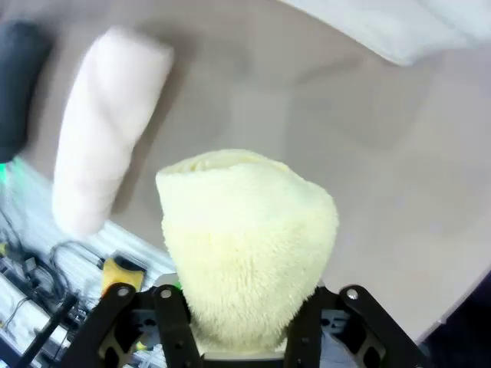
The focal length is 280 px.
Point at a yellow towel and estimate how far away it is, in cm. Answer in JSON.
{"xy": [245, 238], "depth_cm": 8.6}
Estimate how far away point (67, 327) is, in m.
0.63
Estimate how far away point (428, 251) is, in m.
0.28
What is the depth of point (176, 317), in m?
0.09
